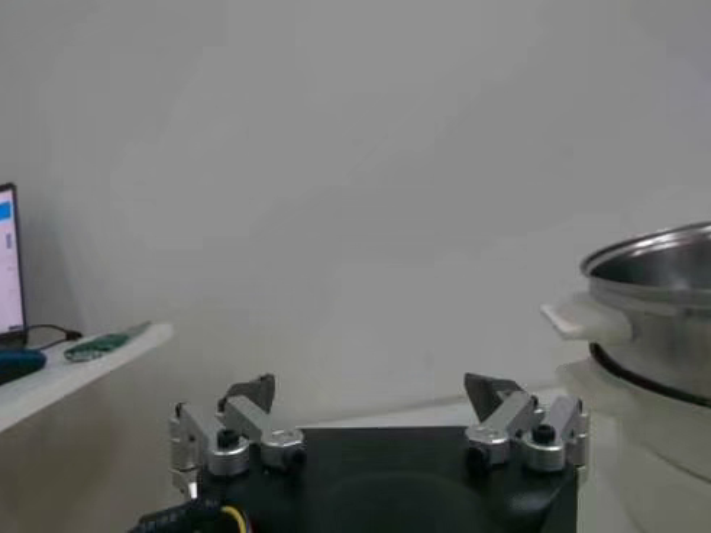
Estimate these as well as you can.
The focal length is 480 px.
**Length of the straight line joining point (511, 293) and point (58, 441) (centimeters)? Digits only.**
80.5

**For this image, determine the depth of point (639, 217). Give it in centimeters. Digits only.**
64.0

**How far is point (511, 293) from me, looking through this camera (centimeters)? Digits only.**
67.7

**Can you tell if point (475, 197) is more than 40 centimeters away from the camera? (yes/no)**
Yes.

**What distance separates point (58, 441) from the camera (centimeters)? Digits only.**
81.8

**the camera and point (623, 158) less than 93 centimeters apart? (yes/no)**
Yes.

